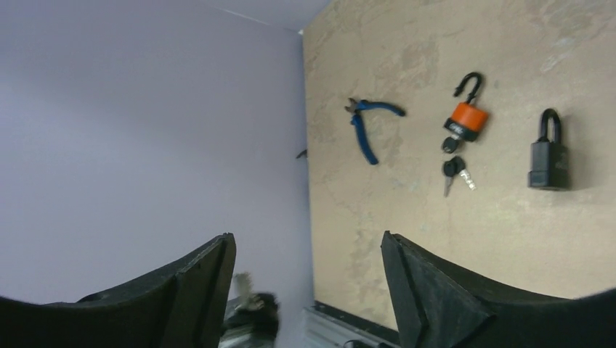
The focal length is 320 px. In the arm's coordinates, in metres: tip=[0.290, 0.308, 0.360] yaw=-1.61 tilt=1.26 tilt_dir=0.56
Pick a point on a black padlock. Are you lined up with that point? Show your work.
Black padlock: at (548, 175)
Where the gripper would land if lowered vertically: (600, 218)
Error right in the picture ≈ -0.019 m
Error up in the picture ≈ 0.043 m
Picture right, in the arm's axes = (cos(yaw), sin(yaw)) = (cos(-1.61), sin(-1.61)) = (-0.039, -0.999)
Picture up, in the arm's axes = (-sin(yaw), cos(yaw)) = (0.999, -0.039)
Move = error right * picture right + error up * picture up = -0.019 * (-0.039, -0.999) + 0.043 * (0.999, -0.039) = (0.044, 0.017) m
Goal = tip + move = (0.290, 0.308) + (0.044, 0.017) = (0.334, 0.325) m
Distance to move = sqrt(0.044^2 + 0.017^2) = 0.047 m
Lined up (within 0.02 m)? 0.047 >= 0.02, so no
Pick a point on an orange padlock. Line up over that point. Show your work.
Orange padlock: at (465, 123)
Where the gripper would land if lowered vertically: (600, 218)
Error right in the picture ≈ -0.124 m
Error up in the picture ≈ 0.124 m
Picture right, in the arm's axes = (cos(yaw), sin(yaw)) = (cos(-1.61), sin(-1.61)) = (-0.039, -0.999)
Picture up, in the arm's axes = (-sin(yaw), cos(yaw)) = (0.999, -0.039)
Move = error right * picture right + error up * picture up = -0.124 * (-0.039, -0.999) + 0.124 * (0.999, -0.039) = (0.129, 0.119) m
Goal = tip + move = (0.290, 0.308) + (0.129, 0.119) = (0.419, 0.427) m
Distance to move = sqrt(0.129^2 + 0.119^2) = 0.176 m
Lined up before moving (within 0.02 m)? 0.176 >= 0.02, so no
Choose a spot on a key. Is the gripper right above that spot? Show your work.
Key: at (460, 164)
Where the gripper would land if lowered vertically: (600, 218)
Error right in the picture ≈ -0.146 m
Error up in the picture ≈ 0.072 m
Picture right, in the arm's axes = (cos(yaw), sin(yaw)) = (cos(-1.61), sin(-1.61)) = (-0.039, -0.999)
Picture up, in the arm's axes = (-sin(yaw), cos(yaw)) = (0.999, -0.039)
Move = error right * picture right + error up * picture up = -0.146 * (-0.039, -0.999) + 0.072 * (0.999, -0.039) = (0.078, 0.143) m
Goal = tip + move = (0.290, 0.308) + (0.078, 0.143) = (0.368, 0.451) m
Distance to move = sqrt(0.078^2 + 0.143^2) = 0.163 m
Lined up (within 0.02 m)? 0.163 >= 0.02, so no
